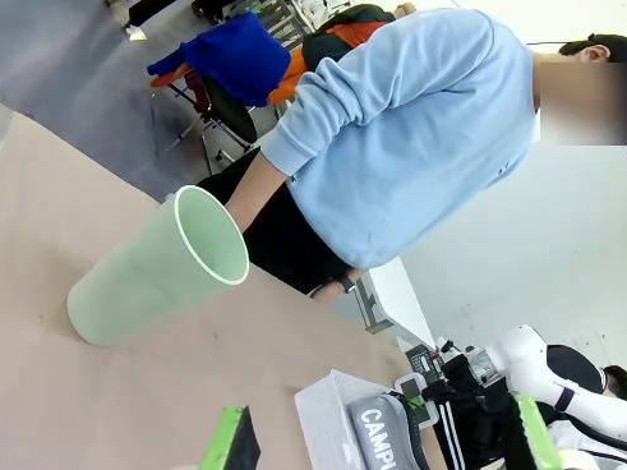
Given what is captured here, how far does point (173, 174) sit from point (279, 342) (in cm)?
185.7

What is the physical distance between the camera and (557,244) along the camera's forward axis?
11.441 feet

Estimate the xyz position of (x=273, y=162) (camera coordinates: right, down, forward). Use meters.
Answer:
(-0.069, -0.124, 0.786)

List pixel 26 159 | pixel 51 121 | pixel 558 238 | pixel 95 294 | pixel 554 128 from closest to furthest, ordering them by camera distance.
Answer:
pixel 95 294, pixel 26 159, pixel 554 128, pixel 51 121, pixel 558 238

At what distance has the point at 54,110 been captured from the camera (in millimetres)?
1716

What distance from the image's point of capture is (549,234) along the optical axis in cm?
343.5

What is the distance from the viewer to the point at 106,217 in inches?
19.35

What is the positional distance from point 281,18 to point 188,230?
4.673 meters

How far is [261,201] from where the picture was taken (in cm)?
81.3

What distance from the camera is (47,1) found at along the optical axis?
1944 mm

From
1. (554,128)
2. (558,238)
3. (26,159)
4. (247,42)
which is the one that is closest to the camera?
(26,159)

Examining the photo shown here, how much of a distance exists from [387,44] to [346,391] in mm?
579

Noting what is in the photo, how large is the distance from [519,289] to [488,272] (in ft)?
1.009

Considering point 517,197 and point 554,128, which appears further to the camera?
point 517,197

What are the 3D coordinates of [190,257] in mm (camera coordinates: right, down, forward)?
(-87, 15, 318)

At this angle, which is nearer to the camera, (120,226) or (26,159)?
(26,159)

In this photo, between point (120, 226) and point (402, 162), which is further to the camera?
point (402, 162)

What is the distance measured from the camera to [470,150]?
0.815 meters

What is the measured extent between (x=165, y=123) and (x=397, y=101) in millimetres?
2071

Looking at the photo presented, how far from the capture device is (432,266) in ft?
12.328

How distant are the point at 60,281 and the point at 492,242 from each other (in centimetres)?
358.2

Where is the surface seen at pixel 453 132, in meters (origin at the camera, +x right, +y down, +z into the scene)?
(0.249, -0.189, 0.792)

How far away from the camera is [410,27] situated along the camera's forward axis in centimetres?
72.4
